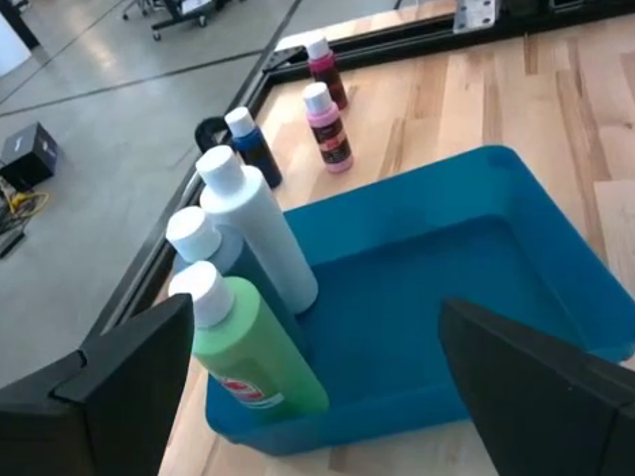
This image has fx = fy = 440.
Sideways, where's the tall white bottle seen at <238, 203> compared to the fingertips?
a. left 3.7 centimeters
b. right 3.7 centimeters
a. left 3.7 centimeters
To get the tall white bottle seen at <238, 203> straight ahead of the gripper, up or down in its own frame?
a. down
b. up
a. down
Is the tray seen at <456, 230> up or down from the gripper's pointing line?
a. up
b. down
b. down
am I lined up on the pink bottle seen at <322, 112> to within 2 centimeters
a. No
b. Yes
a. No
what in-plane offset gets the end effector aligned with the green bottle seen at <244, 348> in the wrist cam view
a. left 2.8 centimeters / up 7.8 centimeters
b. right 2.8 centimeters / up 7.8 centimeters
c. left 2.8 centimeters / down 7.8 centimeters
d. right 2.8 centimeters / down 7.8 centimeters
c. left 2.8 centimeters / down 7.8 centimeters
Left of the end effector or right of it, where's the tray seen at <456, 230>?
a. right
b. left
a. right
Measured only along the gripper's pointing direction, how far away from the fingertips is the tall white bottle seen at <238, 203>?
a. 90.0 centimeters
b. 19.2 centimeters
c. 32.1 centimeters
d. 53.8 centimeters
b. 19.2 centimeters
